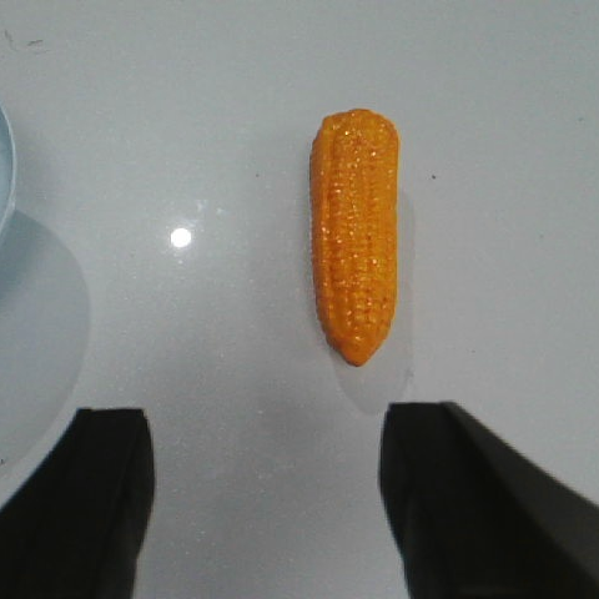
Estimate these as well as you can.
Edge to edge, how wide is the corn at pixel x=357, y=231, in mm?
41 mm
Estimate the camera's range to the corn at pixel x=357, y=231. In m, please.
0.286 m
